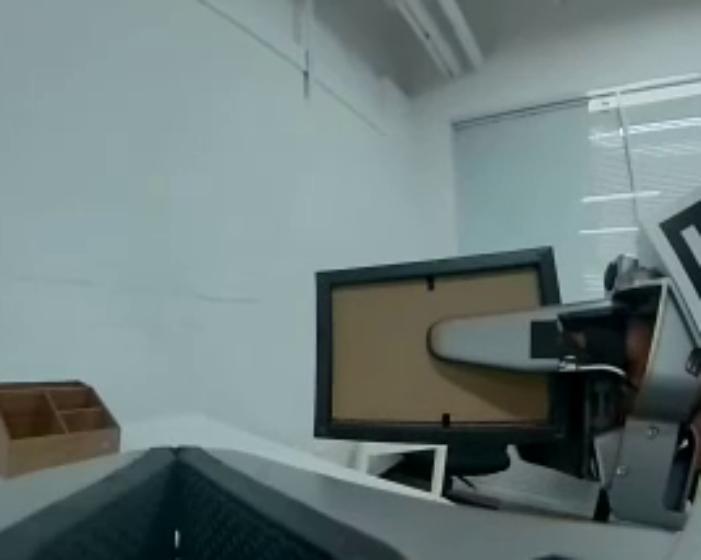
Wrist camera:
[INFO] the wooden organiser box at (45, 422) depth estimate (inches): 19
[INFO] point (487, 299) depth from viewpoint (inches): 10
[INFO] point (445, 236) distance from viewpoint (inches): 116
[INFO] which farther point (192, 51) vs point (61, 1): point (192, 51)
